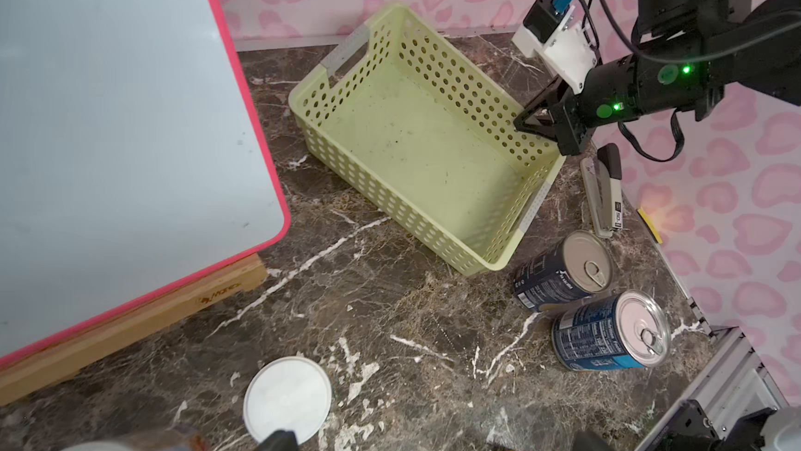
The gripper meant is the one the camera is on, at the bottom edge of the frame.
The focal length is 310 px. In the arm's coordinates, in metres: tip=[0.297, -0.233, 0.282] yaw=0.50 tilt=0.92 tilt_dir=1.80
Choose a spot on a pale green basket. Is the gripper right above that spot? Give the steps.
Pale green basket: pixel (422, 138)
Spot straight below the gripper: (349, 423)
Offset right in the image: about 0.066 m
Offset up in the image: about 0.364 m
Image right, in the arm's axes = (cos(yaw), sin(yaw)) = (cos(0.50), sin(0.50)) = (0.878, 0.479)
Image up, in the arm's axes = (-sin(yaw), cos(yaw)) = (-0.479, 0.878)
Move = offset right * image right + offset up * image up = 0.066 * (0.878, 0.479) + 0.364 * (-0.479, 0.878) = (-0.116, 0.351) m
New position = tip + move = (0.297, -0.233) + (-0.116, 0.351) = (0.181, 0.118) m
Distance to move = sqrt((-0.116)^2 + 0.351^2) = 0.370 m
Lined up (within 0.02 m)? 0.370 >= 0.02, so no
